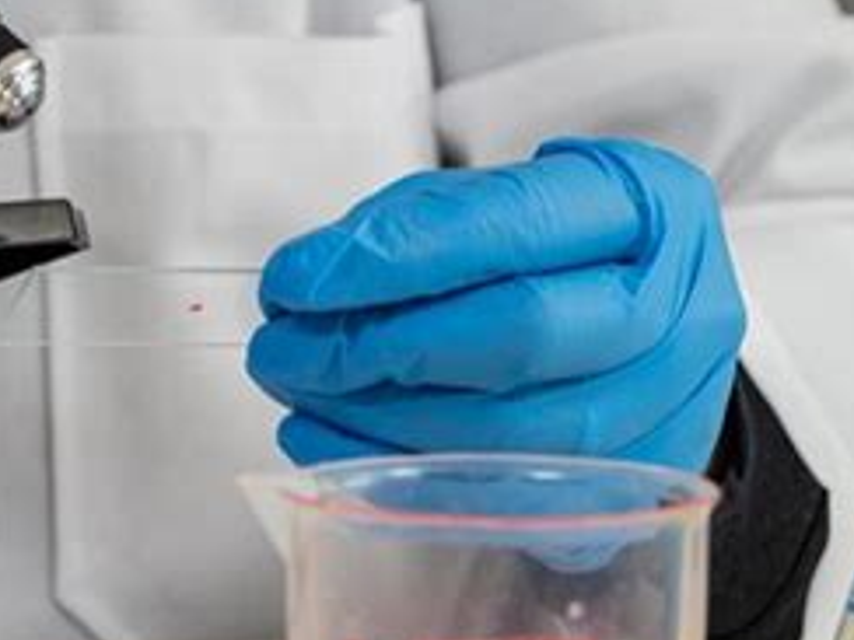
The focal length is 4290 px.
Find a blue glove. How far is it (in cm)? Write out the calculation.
Position in the image: (509, 313)
Edges: (250, 347), (736, 285)
Apparent size = sqrt((736 - 250)^2 + (347 - 285)^2) = 490 px
Actual size: about 10.2 cm
Distance from the camera = focal length * actual size / apparent size = 4290 * 10.2 / 490 = 89.3 cm
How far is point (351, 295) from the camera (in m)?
0.87
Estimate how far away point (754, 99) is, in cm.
118.8
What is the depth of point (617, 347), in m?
0.90
